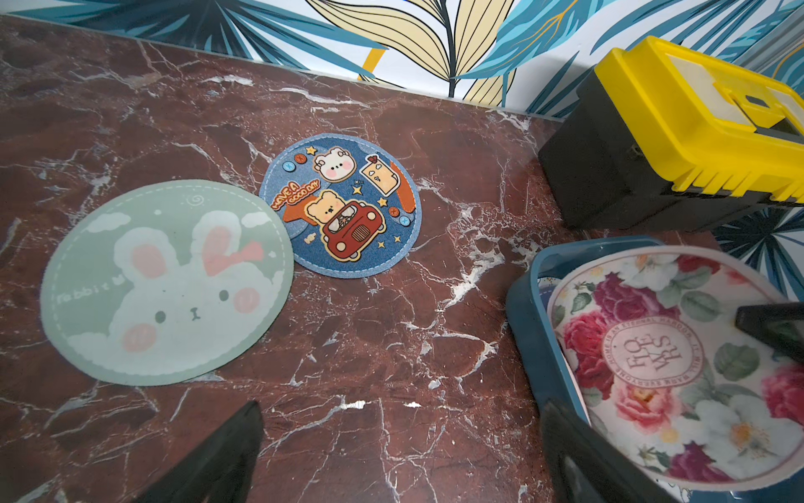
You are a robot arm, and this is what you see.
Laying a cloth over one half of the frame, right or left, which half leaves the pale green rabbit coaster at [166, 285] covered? Left
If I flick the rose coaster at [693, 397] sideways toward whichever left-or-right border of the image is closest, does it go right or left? Right
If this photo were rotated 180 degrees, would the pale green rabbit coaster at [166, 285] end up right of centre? Yes
